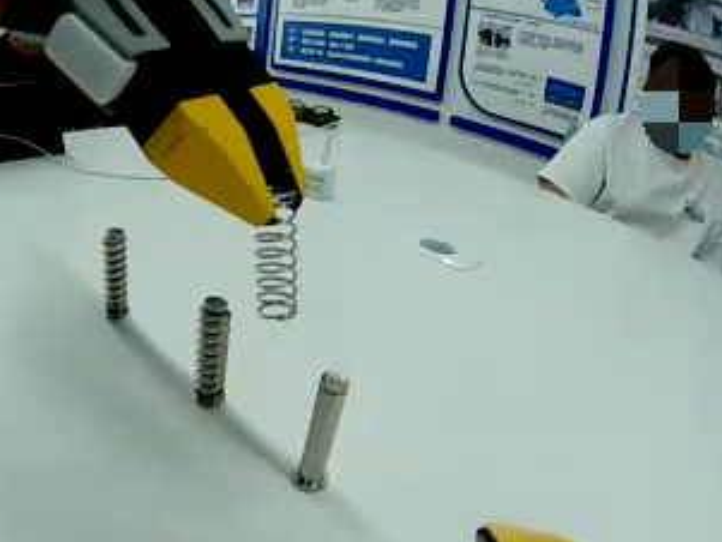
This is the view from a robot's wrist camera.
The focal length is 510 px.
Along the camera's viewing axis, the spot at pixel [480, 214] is 695 millimeters out.
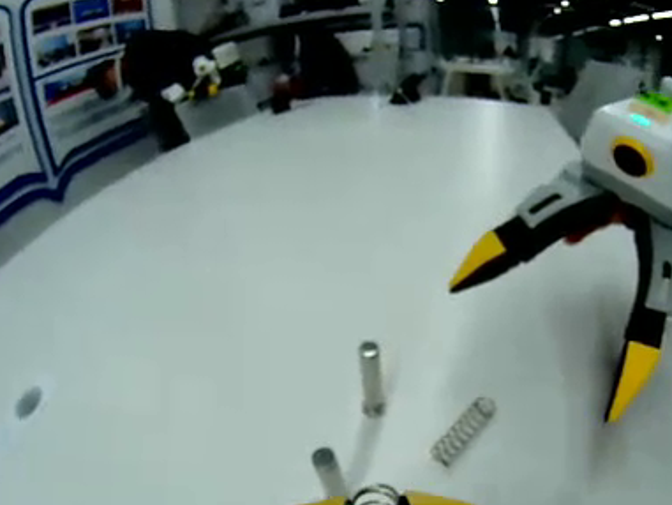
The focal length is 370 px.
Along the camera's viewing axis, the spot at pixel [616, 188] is 188 millimeters out.
